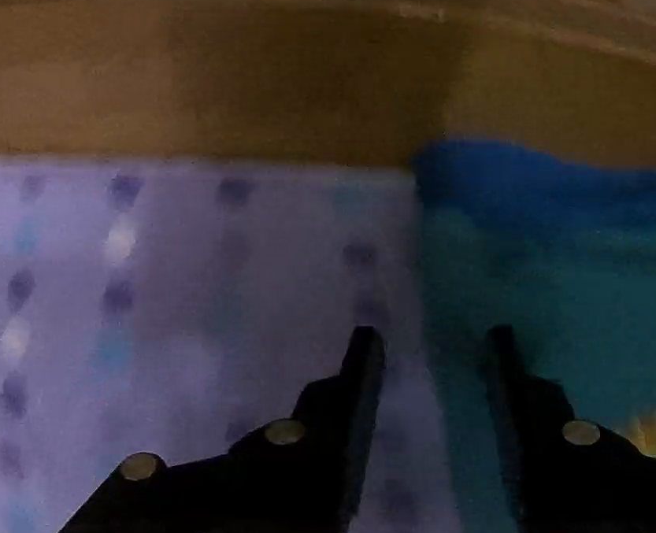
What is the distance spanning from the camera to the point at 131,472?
3.22 inches

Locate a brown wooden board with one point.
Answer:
(279,64)

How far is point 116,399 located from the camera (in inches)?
5.40

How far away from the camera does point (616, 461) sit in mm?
71

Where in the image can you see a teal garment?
[633,299]

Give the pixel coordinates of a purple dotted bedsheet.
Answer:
(122, 354)

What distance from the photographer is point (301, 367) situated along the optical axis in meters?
0.143

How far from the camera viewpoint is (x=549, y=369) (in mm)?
134
